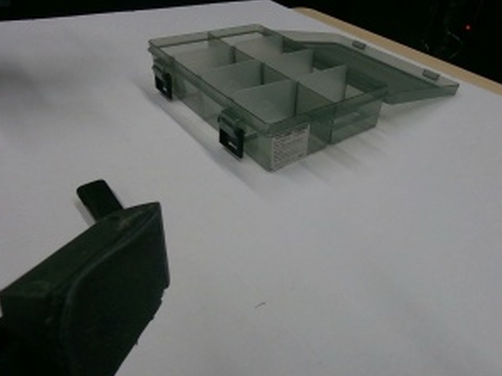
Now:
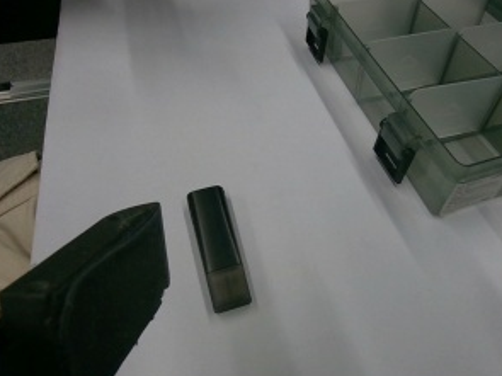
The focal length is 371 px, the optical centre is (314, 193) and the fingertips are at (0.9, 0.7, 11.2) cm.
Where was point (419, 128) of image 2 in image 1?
[242, 114]
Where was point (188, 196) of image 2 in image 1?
[77, 191]
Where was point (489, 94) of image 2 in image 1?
[287, 92]
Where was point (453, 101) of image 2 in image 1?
[265, 98]
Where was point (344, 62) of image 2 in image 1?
[190, 97]
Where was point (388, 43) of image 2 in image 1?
[214, 72]
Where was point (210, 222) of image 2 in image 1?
[103, 207]
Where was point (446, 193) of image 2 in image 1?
[269, 150]
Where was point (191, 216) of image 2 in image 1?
[85, 206]
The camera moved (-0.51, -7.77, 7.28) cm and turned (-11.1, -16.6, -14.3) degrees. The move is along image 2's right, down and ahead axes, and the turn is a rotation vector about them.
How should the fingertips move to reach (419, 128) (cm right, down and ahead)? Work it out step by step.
In image 1: (242, 114)
Lens distortion: small
Corrected for the turn = (242, 114) rotated by (11.1, 16.6, 14.3) degrees = (381, 33)
Disparity in y = 33 - 128 = -95 px
Pixels from centre = 33 - 193 = -160 px
Depth = (focal length × move down - pixels from centre × move ahead) / disparity = (371 × (-7.77) - (-160) × 7.28) / (-95) = (-2882.67 - (-1164.8)) / (-95) = -1717.87 / (-95) = 18.1 cm
Right of the camera = (x - centre x) × depth / focal length = (419 - 314) × 18.1 / 371 = 5.1 cm
Down from the camera = (y - centre y) × depth / focal length = (128 - 193) × 18.1 / 371 = -3.2 cm
Offset = (right, down, depth) - fingertips = (5.1, -3.2, 18.1) - (0.9, 0.7, 11.2) = (4.2, -3.9, 6.9) cm
If I closed now, would that point be between the fingertips? no
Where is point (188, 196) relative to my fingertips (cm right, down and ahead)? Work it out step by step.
In image 1: (77, 191)
Lens distortion: small
Corrected for the turn = (77, 191) rotated by (11.1, 16.6, 14.3) degrees = (218, 82)
Disparity in y = 82 - 196 = -114 px
Pixels from centre = 82 - 193 = -111 px
Depth = (focal length × move down - pixels from centre × move ahead) / disparity = (371 × (-7.77) - (-111) × 7.28) / (-114) = (-2882.67 - (-808.08)) / (-114) = -2074.59 / (-114) = 18.2 cm
Right of the camera = (x - centre x) × depth / focal length = (188 - 314) × 18.2 / 371 = -6.2 cm
Down from the camera = (y - centre y) × depth / focal length = (196 - 193) × 18.2 / 371 = 0.1 cm
Offset = (right, down, depth) - fingertips = (-6.2, 0.1, 18.2) - (0.9, 0.7, 11.2) = (-7.1, -0.6, 7.0) cm
If I closed now, would that point be between the fingertips? no
